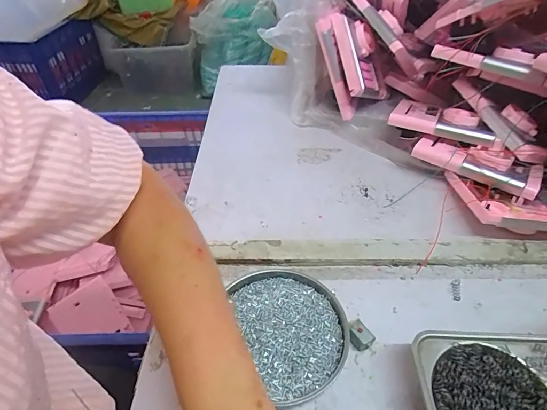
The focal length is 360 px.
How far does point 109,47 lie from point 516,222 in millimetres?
2424

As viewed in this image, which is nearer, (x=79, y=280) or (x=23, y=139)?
(x=23, y=139)

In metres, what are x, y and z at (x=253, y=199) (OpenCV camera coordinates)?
(-0.028, -0.007, 0.504)

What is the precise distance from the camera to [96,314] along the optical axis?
30.98 inches

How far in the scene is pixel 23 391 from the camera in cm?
21.9

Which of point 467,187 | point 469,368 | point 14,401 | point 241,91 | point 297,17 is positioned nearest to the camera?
point 14,401

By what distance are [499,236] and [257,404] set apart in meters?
0.38

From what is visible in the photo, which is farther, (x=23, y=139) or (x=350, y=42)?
(x=350, y=42)

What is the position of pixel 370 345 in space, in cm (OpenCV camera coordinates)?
(9.5, 13.7, 35.3)

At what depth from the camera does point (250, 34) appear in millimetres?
2085

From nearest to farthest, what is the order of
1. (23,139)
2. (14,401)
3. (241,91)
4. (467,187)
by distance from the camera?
(14,401) → (23,139) → (467,187) → (241,91)

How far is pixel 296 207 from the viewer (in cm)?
49.8

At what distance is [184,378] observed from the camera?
24.6 cm

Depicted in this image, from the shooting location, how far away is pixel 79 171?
0.26 meters

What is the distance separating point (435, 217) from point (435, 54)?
0.25 m

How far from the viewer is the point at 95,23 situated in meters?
2.19

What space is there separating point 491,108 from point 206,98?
1965mm

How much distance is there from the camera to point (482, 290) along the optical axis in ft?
1.34

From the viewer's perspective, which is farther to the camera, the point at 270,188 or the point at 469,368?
the point at 270,188

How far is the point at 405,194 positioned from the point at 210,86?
1.91 metres

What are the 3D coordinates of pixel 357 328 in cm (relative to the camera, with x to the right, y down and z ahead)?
(8.4, 12.3, 35.9)

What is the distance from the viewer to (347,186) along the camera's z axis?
0.53 meters

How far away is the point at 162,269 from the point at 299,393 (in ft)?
0.52
